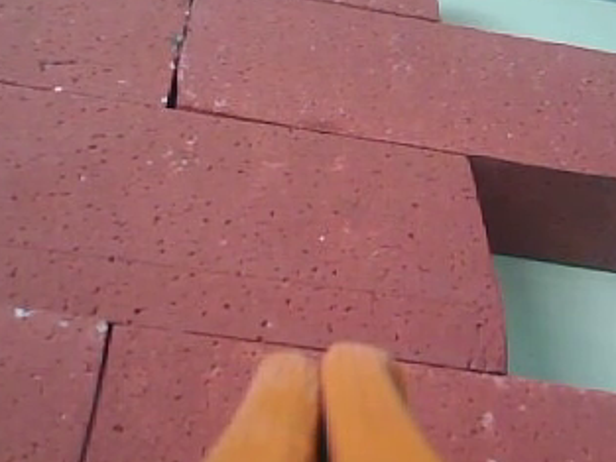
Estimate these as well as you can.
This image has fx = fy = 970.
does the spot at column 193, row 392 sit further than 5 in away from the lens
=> Yes
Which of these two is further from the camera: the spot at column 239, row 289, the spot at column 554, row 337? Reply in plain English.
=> The spot at column 554, row 337 is more distant.
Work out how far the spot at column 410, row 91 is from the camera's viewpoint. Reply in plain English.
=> Somewhere near 17.1 in.
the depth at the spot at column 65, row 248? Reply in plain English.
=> About 12.4 in.
